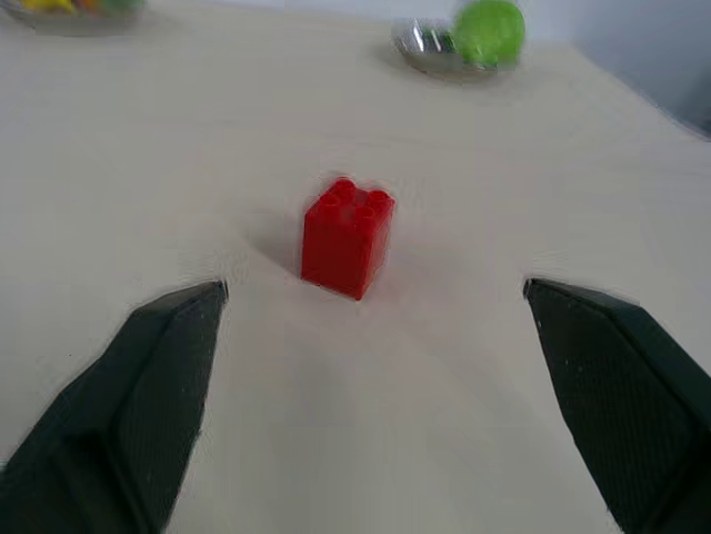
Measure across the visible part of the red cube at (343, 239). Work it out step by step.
Actual span ≈ 4.8 cm
Edges: (325, 288), (362, 188)
Span in the image = √((362 − 325)² + (288 − 188)²) = 107 px
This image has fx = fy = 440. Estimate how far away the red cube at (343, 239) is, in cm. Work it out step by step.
Depth = focal length × actual span ÷ span in the image = 440 × 4.8 ÷ 107 = 19.7 cm
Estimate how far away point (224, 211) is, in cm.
24.8
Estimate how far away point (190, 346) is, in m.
0.080
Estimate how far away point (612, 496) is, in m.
0.071
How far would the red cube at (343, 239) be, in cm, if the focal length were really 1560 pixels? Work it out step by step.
Depth = focal length × actual span ÷ span in the image = 1560 × 4.8 ÷ 107 = 70.0 cm
